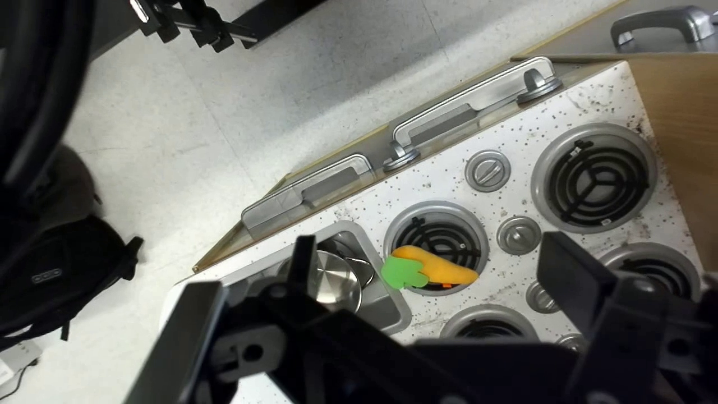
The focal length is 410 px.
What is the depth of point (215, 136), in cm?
116.6
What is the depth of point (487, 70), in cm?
100.5
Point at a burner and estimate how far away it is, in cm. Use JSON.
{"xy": [594, 171], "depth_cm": 47.0}
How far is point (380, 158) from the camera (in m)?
0.691
